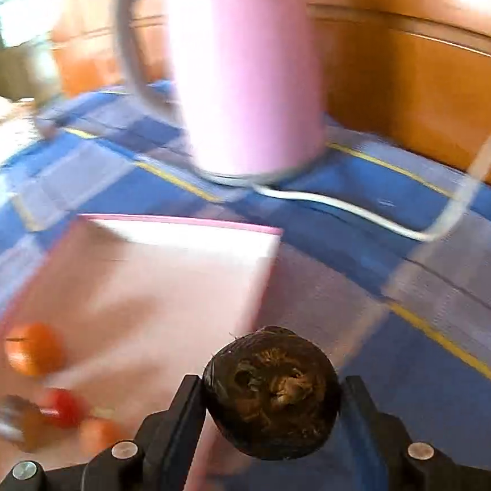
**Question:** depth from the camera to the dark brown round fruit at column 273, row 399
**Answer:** It's 9.8 cm away.

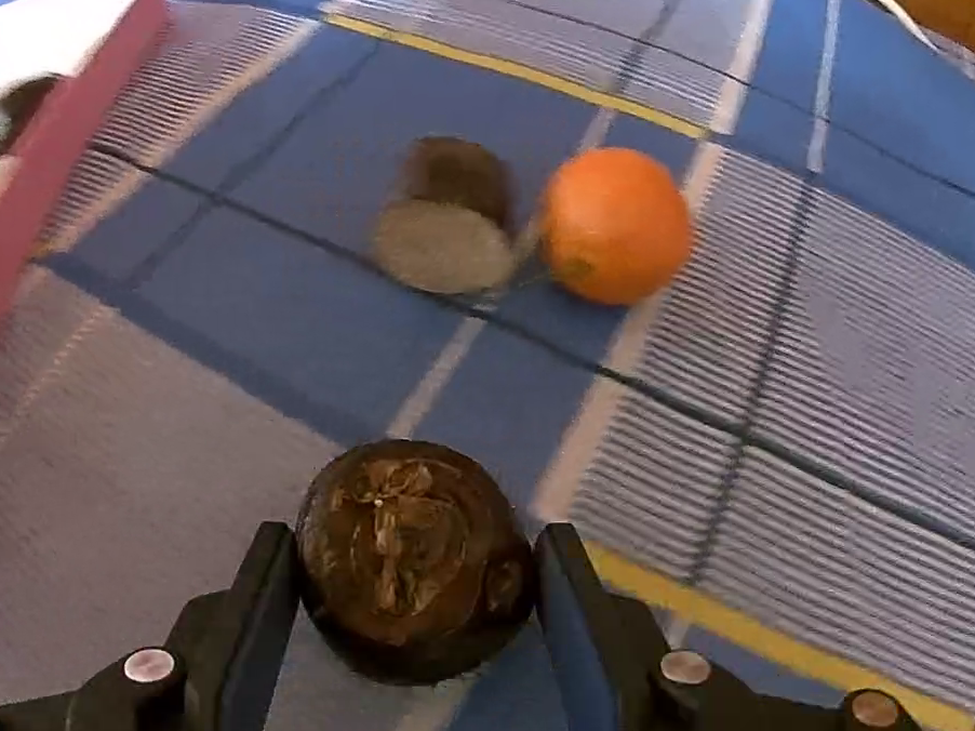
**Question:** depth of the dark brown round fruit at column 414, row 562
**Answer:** It's 10.4 cm away.

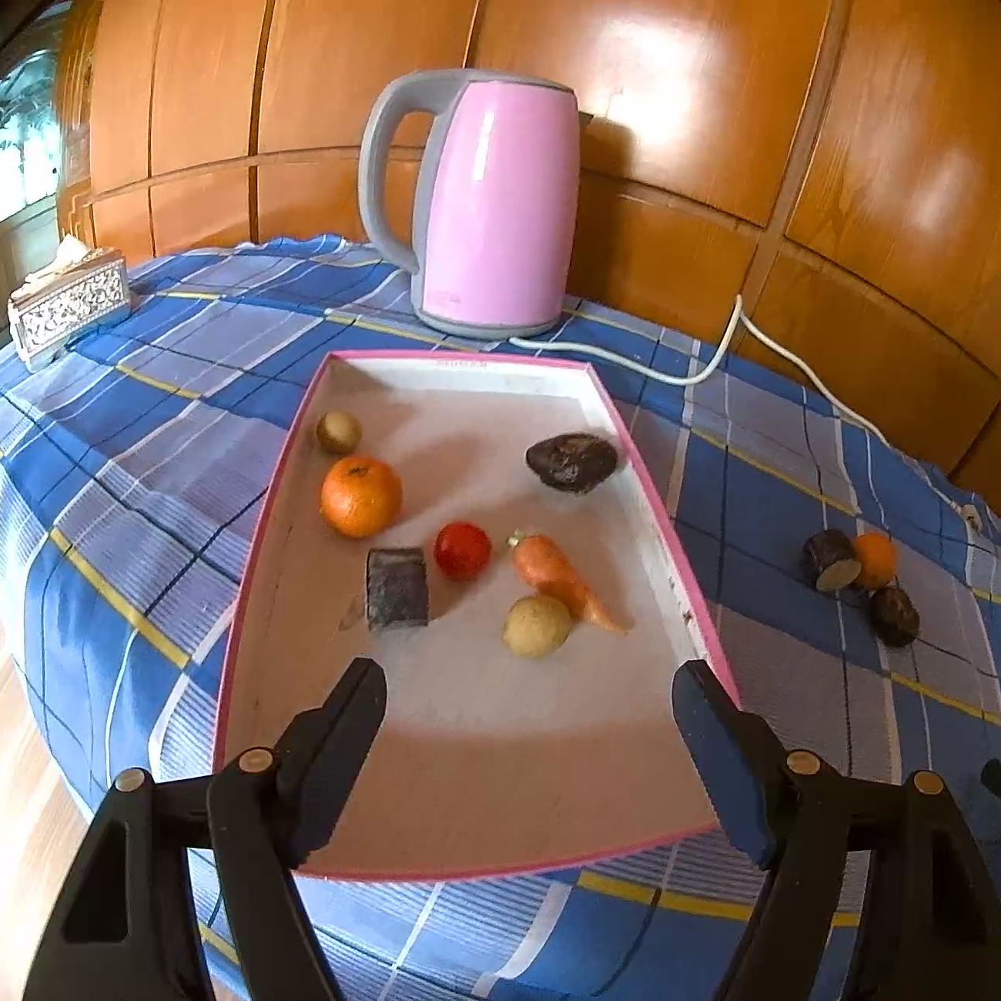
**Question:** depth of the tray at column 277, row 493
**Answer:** It's 20.3 cm away.

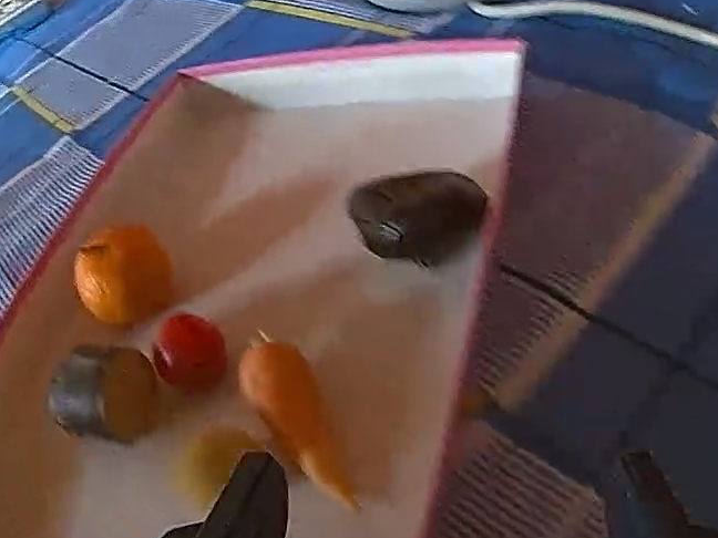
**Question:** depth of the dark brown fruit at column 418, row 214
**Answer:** It's 22.5 cm away.

